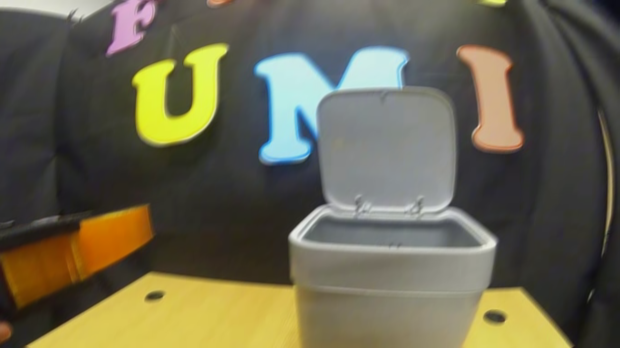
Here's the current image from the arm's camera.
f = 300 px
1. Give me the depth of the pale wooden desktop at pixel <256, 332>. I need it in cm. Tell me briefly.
Approximately 43.3cm.
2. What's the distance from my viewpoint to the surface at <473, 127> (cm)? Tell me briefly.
Depth: 58.2cm.
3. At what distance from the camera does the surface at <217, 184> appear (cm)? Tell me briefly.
Depth: 68.4cm.
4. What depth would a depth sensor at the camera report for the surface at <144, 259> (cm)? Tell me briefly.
About 74.1cm.
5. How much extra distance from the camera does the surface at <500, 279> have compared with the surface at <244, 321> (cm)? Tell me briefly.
Roughly 11.8cm farther from the camera.
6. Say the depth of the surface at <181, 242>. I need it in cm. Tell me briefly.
The surface at <181, 242> sits about 71.8cm away.
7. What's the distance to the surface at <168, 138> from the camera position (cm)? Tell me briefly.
About 69.5cm.
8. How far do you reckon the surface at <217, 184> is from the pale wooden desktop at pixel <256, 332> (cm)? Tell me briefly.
Somewhere around 40.7cm.
